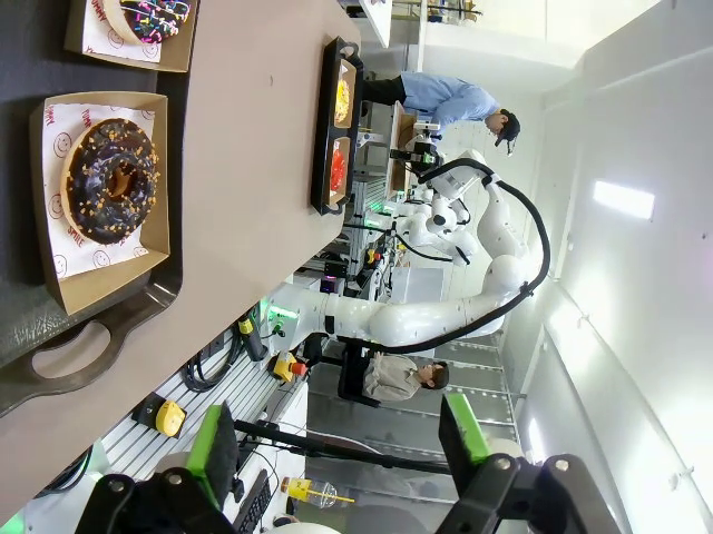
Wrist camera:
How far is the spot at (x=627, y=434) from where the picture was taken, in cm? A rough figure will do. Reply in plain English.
202 centimeters from the camera.
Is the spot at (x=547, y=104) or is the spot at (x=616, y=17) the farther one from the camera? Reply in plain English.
Probably the spot at (x=547, y=104).
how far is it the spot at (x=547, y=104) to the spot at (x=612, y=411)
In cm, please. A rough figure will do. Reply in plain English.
Looks like 363 centimeters.
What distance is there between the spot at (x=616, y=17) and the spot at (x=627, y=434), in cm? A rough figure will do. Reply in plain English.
They're about 372 centimeters apart.
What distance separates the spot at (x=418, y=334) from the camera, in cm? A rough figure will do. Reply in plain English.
Roughly 101 centimeters from the viewpoint.
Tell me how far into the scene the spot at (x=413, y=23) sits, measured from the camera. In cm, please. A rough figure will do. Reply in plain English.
Close to 376 centimeters.
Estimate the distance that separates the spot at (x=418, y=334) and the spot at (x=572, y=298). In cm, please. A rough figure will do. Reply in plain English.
Just about 312 centimeters.
